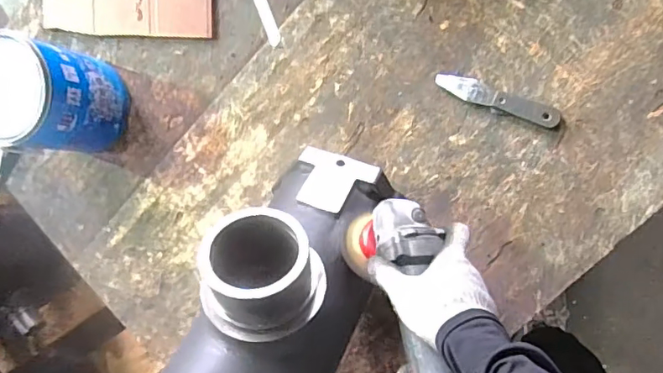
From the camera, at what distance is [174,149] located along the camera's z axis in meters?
0.87

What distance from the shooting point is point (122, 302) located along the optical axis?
905 mm

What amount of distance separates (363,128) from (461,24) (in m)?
0.20

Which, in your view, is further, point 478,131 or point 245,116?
point 245,116

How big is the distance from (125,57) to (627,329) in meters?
1.12

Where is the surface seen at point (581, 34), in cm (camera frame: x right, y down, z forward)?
(34.9, -21.1, 70.1)

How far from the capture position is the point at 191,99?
2.830 ft

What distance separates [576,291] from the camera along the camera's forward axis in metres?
1.17

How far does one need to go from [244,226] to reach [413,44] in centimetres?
41.5

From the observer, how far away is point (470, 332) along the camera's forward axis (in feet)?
1.31

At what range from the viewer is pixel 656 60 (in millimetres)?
675

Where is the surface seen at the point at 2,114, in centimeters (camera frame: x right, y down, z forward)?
(-44.3, -9.4, 77.0)

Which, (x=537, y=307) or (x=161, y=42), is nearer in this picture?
(x=537, y=307)

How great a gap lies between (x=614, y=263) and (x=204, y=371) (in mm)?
1024

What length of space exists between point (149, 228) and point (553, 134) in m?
0.65

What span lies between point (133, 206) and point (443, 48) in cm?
55.8

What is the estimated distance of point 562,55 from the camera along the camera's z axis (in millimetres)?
708

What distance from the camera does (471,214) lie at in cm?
73.8

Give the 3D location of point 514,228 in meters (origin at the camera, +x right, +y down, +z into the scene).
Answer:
(0.266, 0.062, 0.718)

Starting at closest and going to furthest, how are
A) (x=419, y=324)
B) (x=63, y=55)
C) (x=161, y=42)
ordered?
(x=419, y=324) → (x=63, y=55) → (x=161, y=42)

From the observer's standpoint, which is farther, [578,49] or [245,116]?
[245,116]

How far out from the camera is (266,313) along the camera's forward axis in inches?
19.92

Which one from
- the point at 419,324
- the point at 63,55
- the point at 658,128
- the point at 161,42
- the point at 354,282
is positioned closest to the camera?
the point at 419,324
